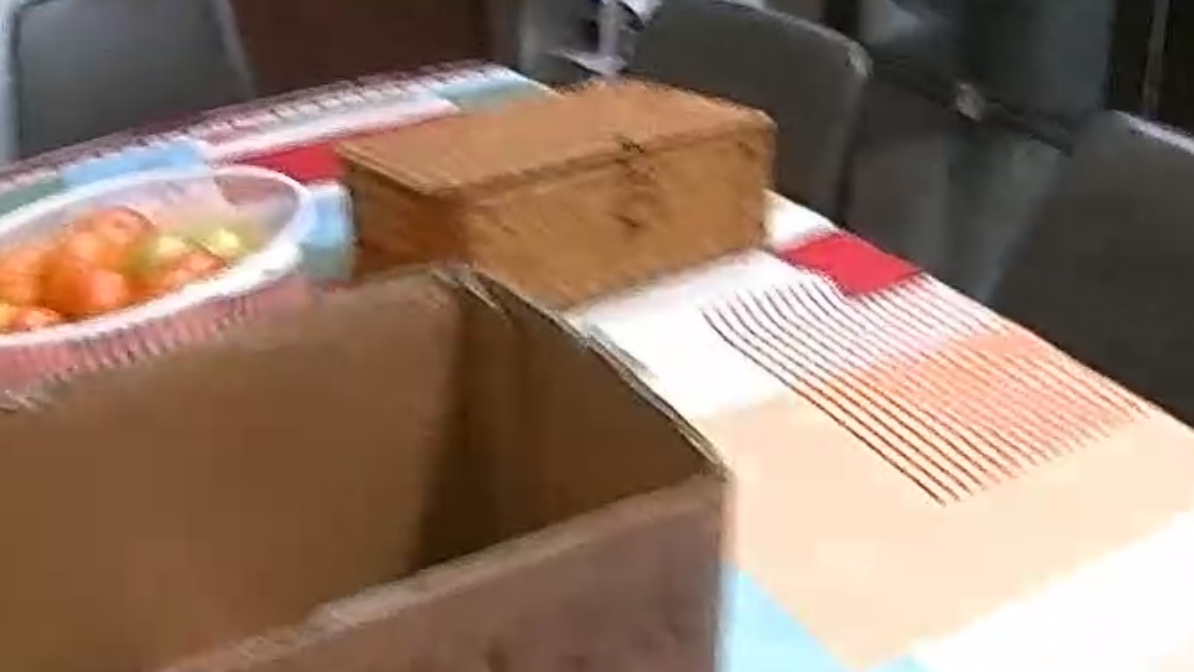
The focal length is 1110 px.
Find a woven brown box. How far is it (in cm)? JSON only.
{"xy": [600, 187], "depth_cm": 63.6}
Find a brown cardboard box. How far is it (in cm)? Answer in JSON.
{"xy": [401, 529], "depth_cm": 38.7}
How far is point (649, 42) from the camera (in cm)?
104.8
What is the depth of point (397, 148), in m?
0.66
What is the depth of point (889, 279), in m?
0.69
